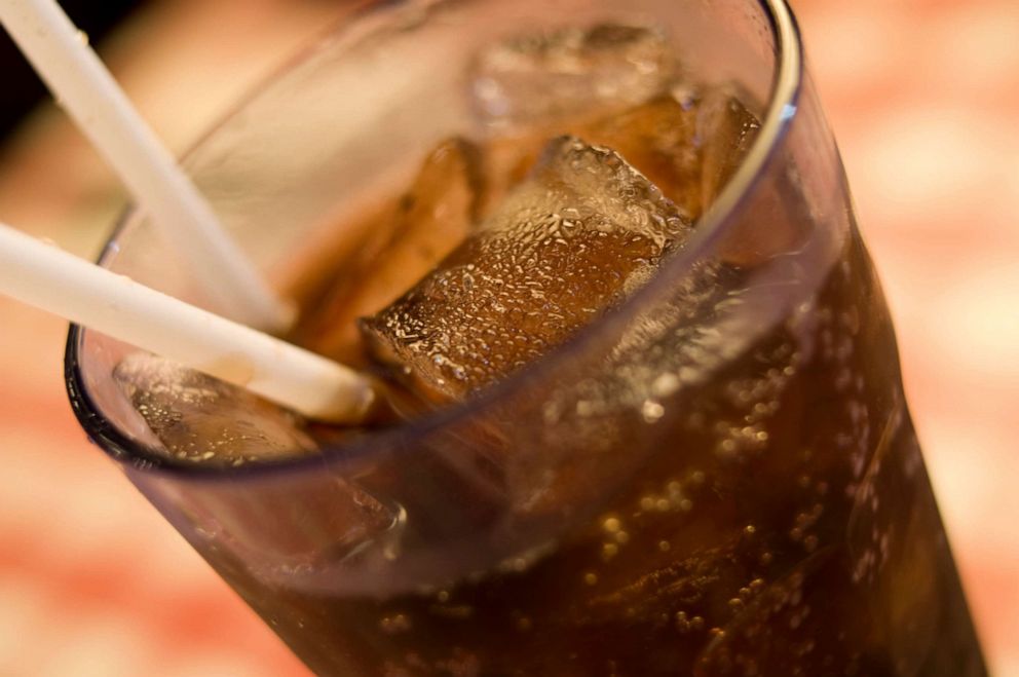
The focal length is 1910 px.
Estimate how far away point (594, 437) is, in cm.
16.5
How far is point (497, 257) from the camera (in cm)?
18.7
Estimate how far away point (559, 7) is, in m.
0.224
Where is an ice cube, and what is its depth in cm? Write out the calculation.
Location: (531, 272)
Endpoints: (402, 368), (654, 186)
Size in pixels = √((654 − 402)² + (368 − 186)²) = 311 px
Real size ≈ 3.0 cm
Depth = focal length × real size ÷ size in pixels = 1910 × 3.0 ÷ 311 = 18.4 cm
